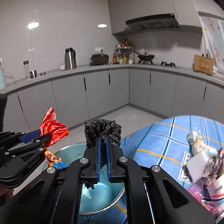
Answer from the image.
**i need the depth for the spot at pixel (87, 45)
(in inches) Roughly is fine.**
63in

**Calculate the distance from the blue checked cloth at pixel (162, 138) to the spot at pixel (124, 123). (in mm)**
1210mm

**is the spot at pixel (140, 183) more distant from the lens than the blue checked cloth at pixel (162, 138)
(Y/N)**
N

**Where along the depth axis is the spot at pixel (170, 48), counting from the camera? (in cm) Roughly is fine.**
142cm

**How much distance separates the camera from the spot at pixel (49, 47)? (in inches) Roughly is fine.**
46in

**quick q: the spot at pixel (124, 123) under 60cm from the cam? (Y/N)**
N

